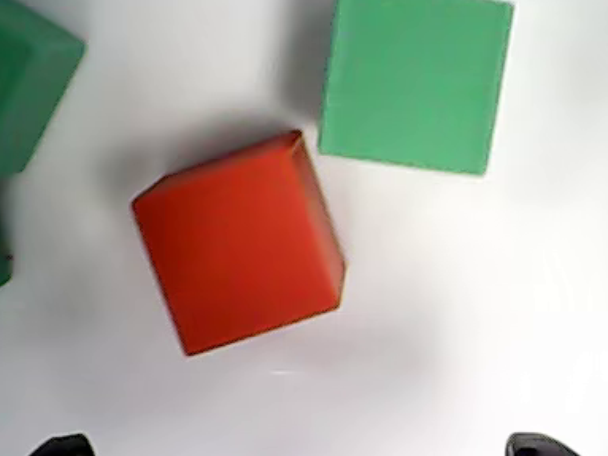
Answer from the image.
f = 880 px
What's the depth of the point at (229, 289) in this frame? (in millimeters)
~110mm.

Is the camera more than 200mm away from the point at (567, 421)? Write 1 for yes and 0 for no.
0

what depth is the point at (384, 151) at
(in millimeters)
~105mm.

Work out how far the point at (302, 123) is from the camera's viewpoint. (in millimeters)
~121mm.

I'd like the distance from the camera to the point at (575, 425). (in millimeters)
~128mm.

Give me the depth of the point at (202, 288). (in millimeters)
~110mm.

